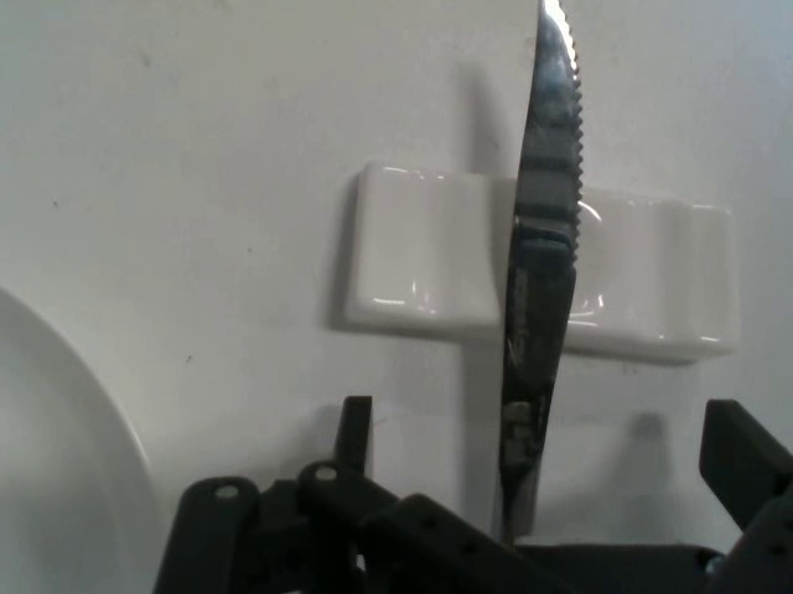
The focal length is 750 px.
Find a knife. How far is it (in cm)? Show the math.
Position in the image: (540, 271)
Opposite edges: (509, 269), (575, 274)
Size in the image = √((575 - 509)² + (274 - 269)²) = 66 px
True size ≈ 1.6 cm
Distance = focal length · true size / size in the image = 750 · 1.6 / 66 = 18.2 cm
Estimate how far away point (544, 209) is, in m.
0.184
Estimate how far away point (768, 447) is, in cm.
14.3
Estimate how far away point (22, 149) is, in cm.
19.1
